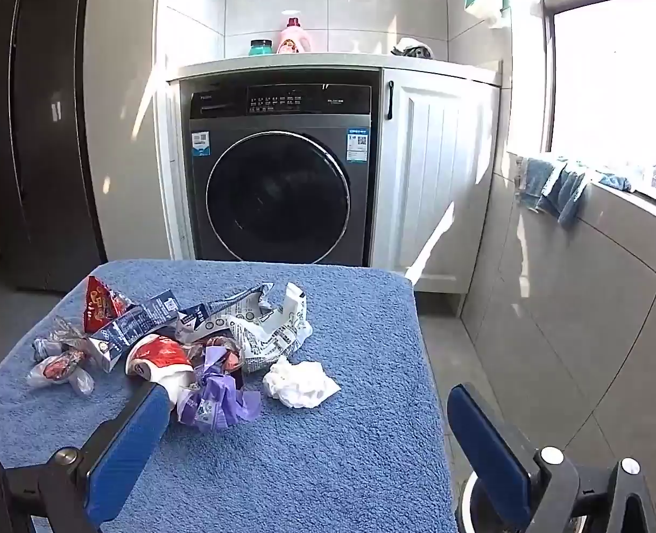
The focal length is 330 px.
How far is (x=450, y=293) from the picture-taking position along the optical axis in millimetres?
1359

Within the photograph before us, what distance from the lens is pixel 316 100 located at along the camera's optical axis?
0.931 m

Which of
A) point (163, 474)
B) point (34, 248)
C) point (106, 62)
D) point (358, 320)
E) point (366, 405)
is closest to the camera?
point (163, 474)

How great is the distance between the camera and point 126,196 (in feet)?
3.296

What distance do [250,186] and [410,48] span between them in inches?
37.07

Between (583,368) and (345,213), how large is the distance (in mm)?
819

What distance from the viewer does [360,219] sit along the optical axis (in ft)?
3.572

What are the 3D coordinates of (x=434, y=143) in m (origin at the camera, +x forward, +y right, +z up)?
(0.994, 0.350, 0.405)

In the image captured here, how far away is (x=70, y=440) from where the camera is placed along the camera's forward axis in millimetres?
224

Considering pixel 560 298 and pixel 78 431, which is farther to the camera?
pixel 560 298

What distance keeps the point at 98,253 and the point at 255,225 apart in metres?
0.729

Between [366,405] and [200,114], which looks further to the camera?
[200,114]

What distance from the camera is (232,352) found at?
0.985ft

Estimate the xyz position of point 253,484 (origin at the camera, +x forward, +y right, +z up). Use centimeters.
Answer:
(22.5, -6.0, -17.9)

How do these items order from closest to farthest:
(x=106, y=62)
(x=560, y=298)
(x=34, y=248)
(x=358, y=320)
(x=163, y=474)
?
1. (x=163, y=474)
2. (x=358, y=320)
3. (x=560, y=298)
4. (x=106, y=62)
5. (x=34, y=248)

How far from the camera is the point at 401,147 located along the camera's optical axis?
1.006 meters

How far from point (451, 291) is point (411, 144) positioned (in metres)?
0.579

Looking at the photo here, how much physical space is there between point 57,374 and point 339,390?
0.310 m

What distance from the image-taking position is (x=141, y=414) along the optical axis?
0.079m

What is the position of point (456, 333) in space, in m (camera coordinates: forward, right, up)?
(1.200, 0.499, -0.253)

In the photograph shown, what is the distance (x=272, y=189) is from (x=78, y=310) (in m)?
0.727

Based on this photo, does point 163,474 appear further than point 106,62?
No

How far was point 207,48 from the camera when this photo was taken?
1195mm
